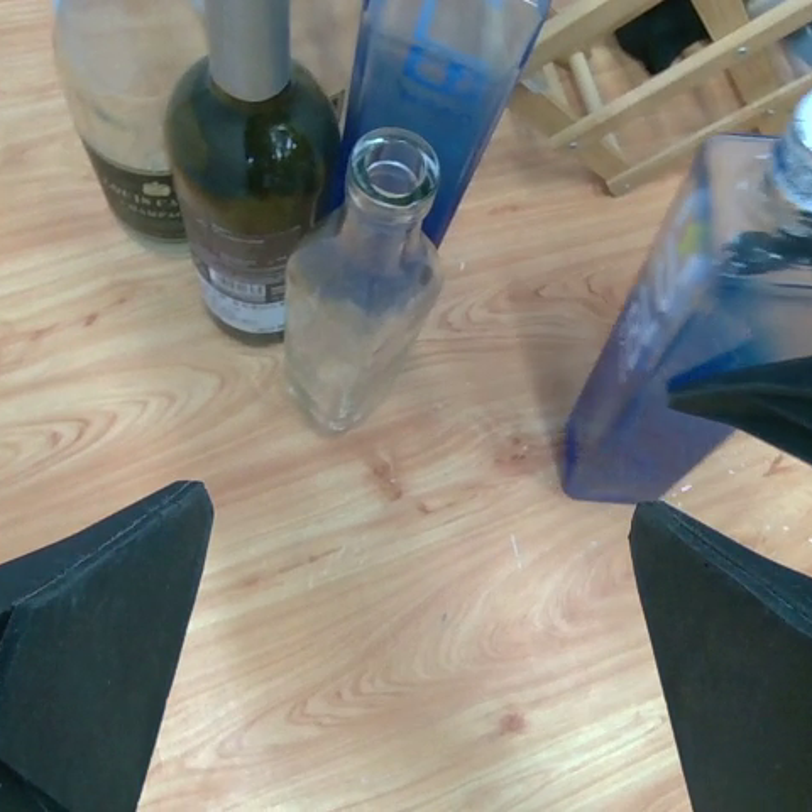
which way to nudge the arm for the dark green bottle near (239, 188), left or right left
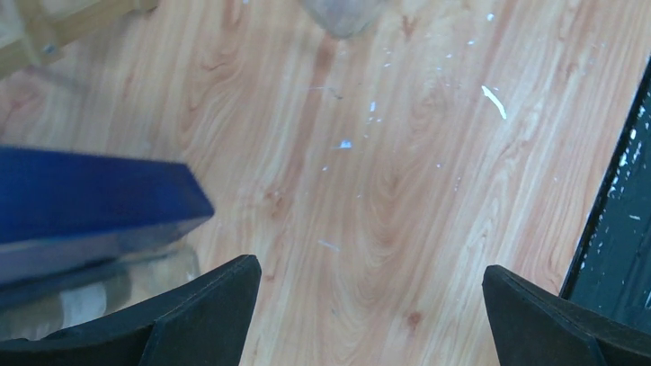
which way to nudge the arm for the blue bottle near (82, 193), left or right left
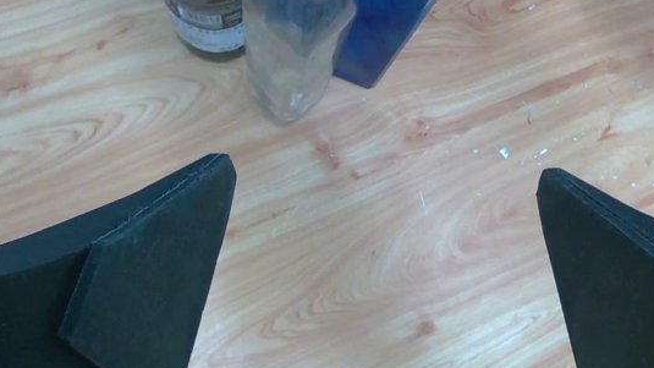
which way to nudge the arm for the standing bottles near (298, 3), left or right left
